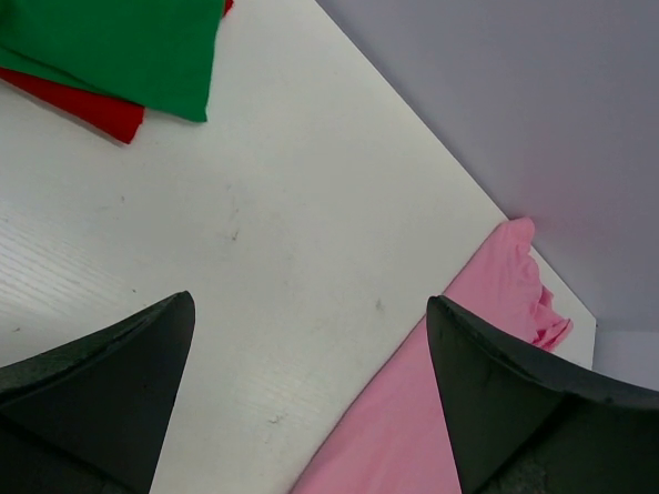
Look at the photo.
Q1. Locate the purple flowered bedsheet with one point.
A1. I can't find the purple flowered bedsheet in this picture.

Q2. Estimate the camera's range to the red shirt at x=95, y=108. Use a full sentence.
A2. In camera coordinates, the red shirt at x=95, y=108 has a depth of 29.7 centimeters.

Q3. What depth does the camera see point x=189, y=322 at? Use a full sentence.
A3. Point x=189, y=322 has a depth from the camera of 14.3 centimeters.

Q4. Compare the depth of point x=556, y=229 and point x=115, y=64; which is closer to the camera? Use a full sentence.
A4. Point x=556, y=229 and point x=115, y=64 differ in depth, and the closer of them is point x=115, y=64.

